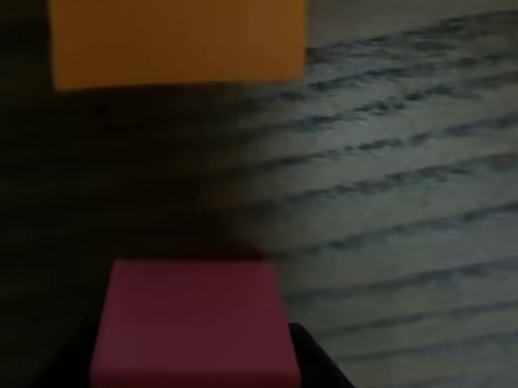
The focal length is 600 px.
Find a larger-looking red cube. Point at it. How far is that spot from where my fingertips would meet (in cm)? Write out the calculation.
Where the fingertips would meet: at (187, 359), depth ≈ 9.6 cm
Larger-looking red cube: at (195, 379), depth ≈ 7.3 cm
Ahead = object depth - fingertip depth = 7.3 - 9.6 = -2.3 cm
Right of the fingertips ≈ 0.1 cm
Down from the fingertips ≈ -0.6 cm
Straight-line distance = √(ahead² + right² + down²) = √((-2.3)² + 0.1² + (-0.6)²) = 2.4 cm
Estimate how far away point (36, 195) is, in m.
0.093
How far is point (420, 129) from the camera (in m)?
0.094
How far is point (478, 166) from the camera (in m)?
0.097
